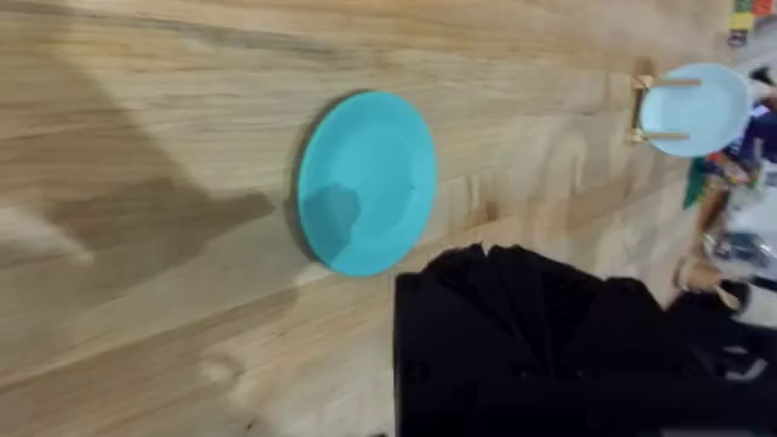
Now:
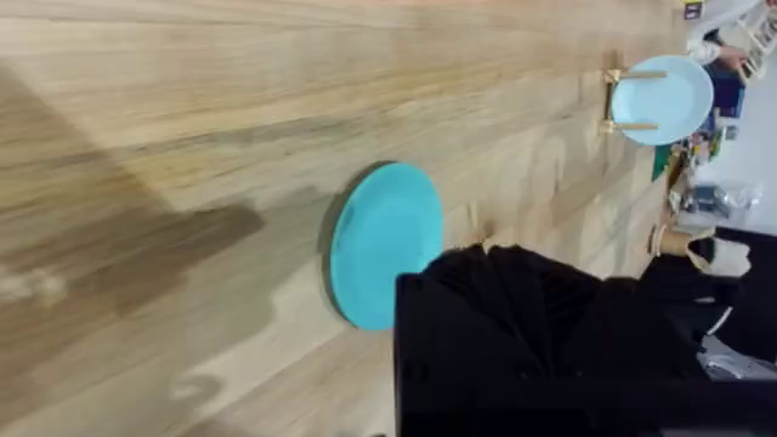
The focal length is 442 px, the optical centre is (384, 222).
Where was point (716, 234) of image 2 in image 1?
[752, 281]
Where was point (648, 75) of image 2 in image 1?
[682, 83]
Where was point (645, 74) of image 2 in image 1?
[679, 82]
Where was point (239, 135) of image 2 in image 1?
[210, 32]
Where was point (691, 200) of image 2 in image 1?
[727, 247]
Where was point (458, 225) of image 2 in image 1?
[456, 197]
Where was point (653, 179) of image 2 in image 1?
[684, 206]
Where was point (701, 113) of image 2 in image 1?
[736, 125]
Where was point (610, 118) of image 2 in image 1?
[638, 126]
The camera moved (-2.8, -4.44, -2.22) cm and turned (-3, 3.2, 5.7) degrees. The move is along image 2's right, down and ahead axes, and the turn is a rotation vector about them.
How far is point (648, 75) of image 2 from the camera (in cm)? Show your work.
Match in image 1: (682, 83)
Lens distortion: small
Without the rotation = (682, 83) rotated by (3, -3.2, -5.7) degrees = (637, 35)
Disparity in y = 35 - 75 = -40 px
Pixels from centre = 35 - 222 = -187 px
Depth = (focal length * move down - pixels from centre * move ahead) / disparity = (442 * (-4.44) - (-187) * (-2.22)) / (-40) = (-1962.48 - 415.14) / (-40) = -2377.62 / (-40) = 59.4 cm
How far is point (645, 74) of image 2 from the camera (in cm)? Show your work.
Match in image 1: (679, 82)
Lens distortion: small
Without the rotation = (679, 82) rotated by (3, -3.2, -5.7) degrees = (634, 34)
Disparity in y = 34 - 74 = -40 px
Pixels from centre = 34 - 222 = -188 px
Depth = (focal length * move down - pixels from centre * move ahead) / disparity = (442 * (-4.44) - (-188) * (-2.22)) / (-40) = (-1962.48 - 417.36) / (-40) = -2379.84 / (-40) = 59.5 cm
